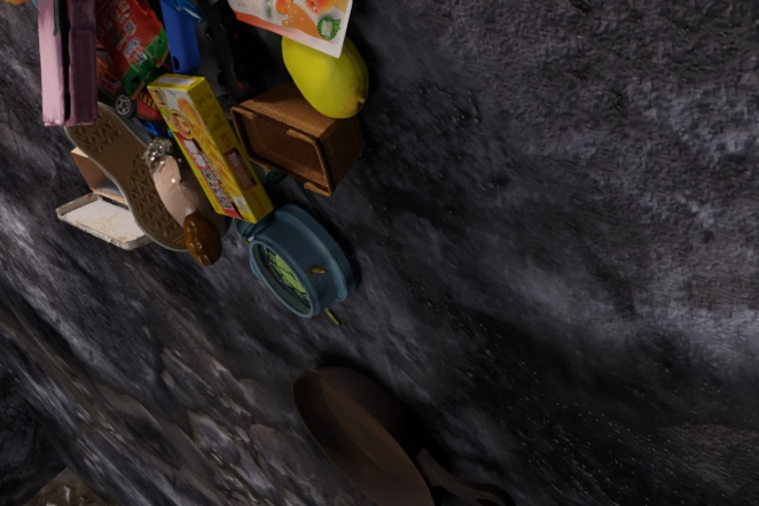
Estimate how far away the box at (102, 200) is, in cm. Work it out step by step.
Opposite edges: (71, 152), (146, 244)
True size: about 15.7 cm
Size in pixels = sqrt((146 - 71)^2 + (244 - 152)^2) = 119 px
Focal length: about 1050 px
Depth = focal length * true size / size in pixels = 1050 * 15.7 / 119 = 138.5 cm
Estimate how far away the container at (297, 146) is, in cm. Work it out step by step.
Opposite edges: (232, 107), (350, 169)
True size: about 11.8 cm
Size in pixels = sqrt((350 - 232)^2 + (169 - 107)^2) = 133 px
Depth = focal length * true size / size in pixels = 1050 * 11.8 / 133 = 93.2 cm
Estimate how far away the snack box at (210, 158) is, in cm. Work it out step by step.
Opposite edges: (171, 74), (252, 224)
True size: about 16.1 cm
Size in pixels = sqrt((252 - 171)^2 + (224 - 74)^2) = 170 px
Depth = focal length * true size / size in pixels = 1050 * 16.1 / 170 = 99.4 cm
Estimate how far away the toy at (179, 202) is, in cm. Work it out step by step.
Opposite edges: (153, 139), (219, 259)
True size: about 14.6 cm
Size in pixels = sqrt((219 - 153)^2 + (259 - 139)^2) = 137 px
Depth = focal length * true size / size in pixels = 1050 * 14.6 / 137 = 111.9 cm
